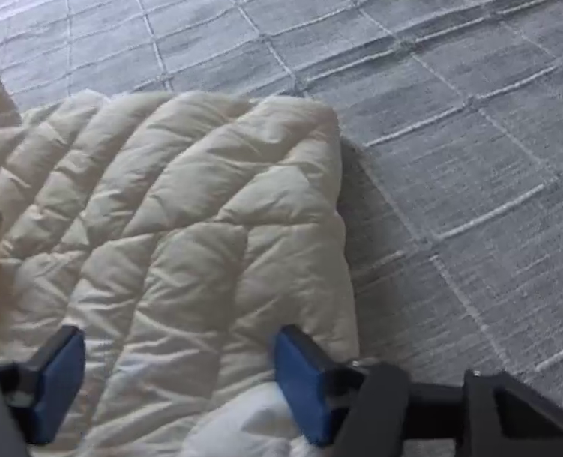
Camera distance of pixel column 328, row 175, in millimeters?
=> 197 millimeters.
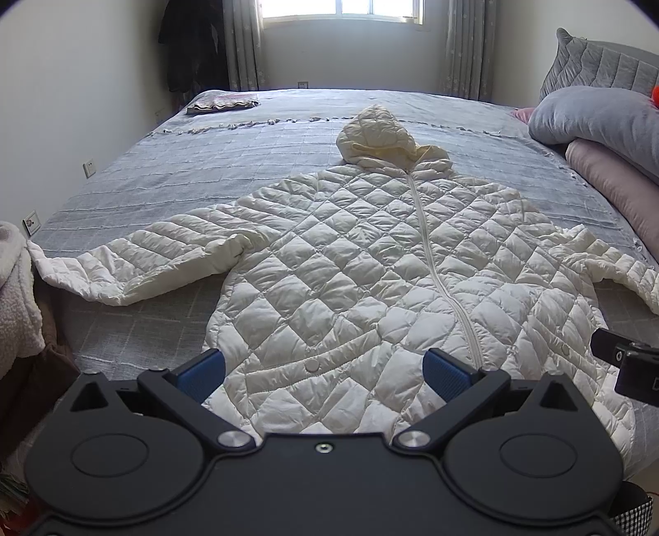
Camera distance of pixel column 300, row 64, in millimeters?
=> 2067 millimeters.
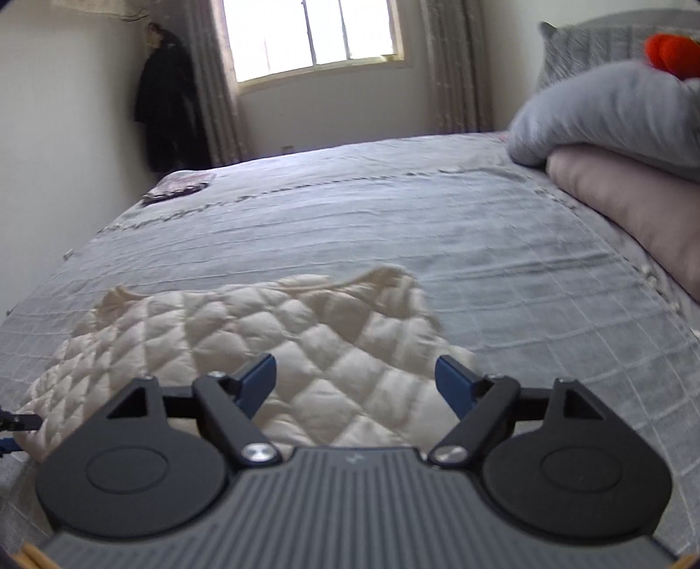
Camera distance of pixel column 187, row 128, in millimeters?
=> 2001 millimeters.
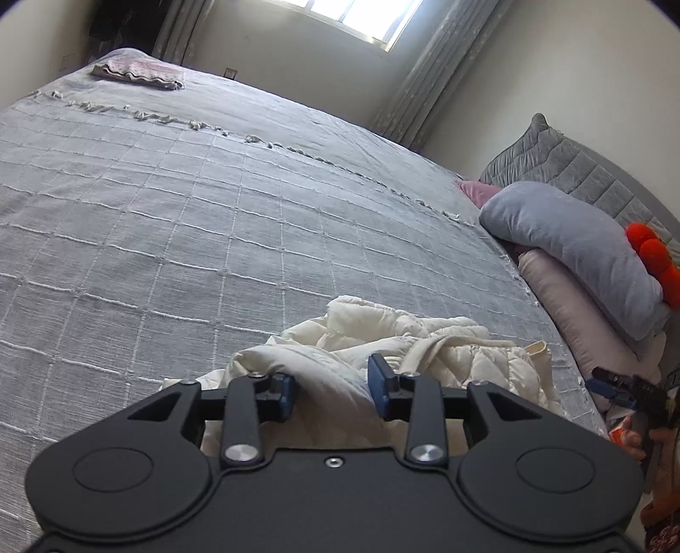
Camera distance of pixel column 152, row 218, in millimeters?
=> 334 millimeters.
